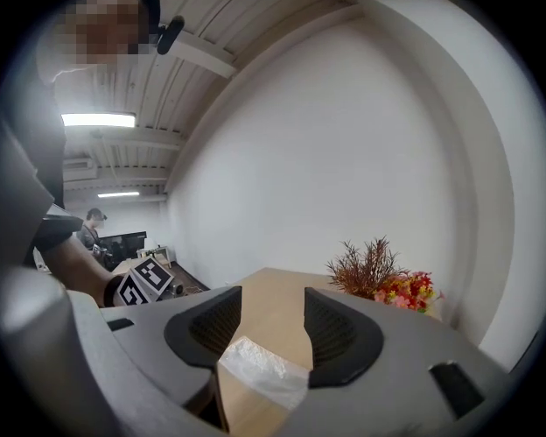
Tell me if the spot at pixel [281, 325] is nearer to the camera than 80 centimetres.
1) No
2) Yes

2

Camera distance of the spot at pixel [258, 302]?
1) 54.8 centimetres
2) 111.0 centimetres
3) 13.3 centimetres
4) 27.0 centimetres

1

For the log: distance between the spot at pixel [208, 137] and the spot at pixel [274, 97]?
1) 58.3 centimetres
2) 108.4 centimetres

2

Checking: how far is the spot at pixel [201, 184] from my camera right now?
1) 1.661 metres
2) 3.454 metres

1

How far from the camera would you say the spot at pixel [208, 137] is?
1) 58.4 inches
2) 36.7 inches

1

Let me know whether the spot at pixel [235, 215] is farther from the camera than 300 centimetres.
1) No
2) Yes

1

